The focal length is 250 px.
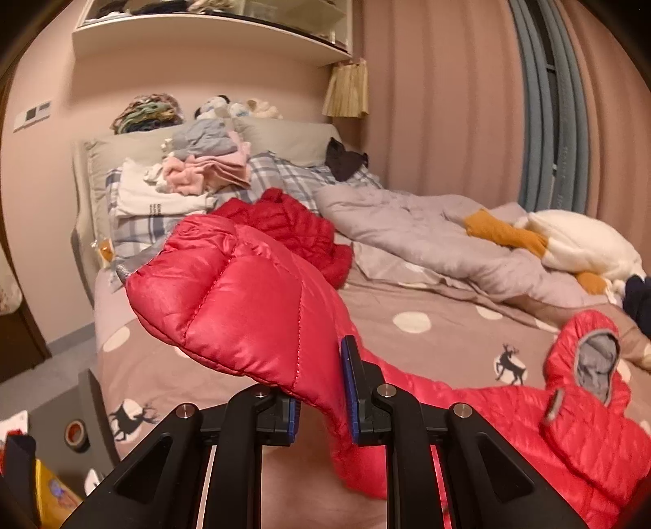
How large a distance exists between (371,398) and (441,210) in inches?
42.92

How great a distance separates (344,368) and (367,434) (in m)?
0.03

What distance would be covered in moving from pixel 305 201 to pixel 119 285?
713mm

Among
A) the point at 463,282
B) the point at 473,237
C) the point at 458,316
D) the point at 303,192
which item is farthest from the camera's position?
the point at 303,192

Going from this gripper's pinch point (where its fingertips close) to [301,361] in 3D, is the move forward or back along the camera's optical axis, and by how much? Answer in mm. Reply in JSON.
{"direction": "back", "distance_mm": 47}

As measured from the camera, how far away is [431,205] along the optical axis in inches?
40.70

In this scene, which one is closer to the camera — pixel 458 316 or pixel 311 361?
pixel 311 361

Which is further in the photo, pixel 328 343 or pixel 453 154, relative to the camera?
pixel 453 154

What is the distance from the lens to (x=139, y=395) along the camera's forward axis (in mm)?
246

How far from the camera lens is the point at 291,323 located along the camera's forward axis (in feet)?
0.30

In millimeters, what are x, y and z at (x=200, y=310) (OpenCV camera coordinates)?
(-40, 10, 74)

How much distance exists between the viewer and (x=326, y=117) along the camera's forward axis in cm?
149.6

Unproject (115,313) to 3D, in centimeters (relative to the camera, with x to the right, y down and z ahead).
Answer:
(-45.4, 7.3, 40.0)

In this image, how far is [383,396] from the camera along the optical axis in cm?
7.3

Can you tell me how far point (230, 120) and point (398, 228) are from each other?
0.94 m

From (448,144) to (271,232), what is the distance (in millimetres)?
1180

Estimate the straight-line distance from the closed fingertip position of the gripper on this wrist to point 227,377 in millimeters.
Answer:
242

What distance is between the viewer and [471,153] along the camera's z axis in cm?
105.4

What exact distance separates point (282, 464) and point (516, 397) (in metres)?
0.29

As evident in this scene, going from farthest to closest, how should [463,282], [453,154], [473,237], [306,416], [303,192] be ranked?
[453,154], [303,192], [473,237], [463,282], [306,416]

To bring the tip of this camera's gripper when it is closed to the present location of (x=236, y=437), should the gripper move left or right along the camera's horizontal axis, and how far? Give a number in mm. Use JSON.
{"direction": "left", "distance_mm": 24}

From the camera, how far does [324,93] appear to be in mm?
1405

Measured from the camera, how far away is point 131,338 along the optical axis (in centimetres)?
34.2

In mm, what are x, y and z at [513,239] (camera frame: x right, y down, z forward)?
(544, -115, 570)

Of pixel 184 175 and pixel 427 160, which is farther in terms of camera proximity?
pixel 427 160

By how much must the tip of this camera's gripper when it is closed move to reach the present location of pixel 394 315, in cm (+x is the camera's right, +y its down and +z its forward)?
(12.9, 3.1, 31.8)

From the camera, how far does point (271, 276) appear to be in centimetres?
10.3
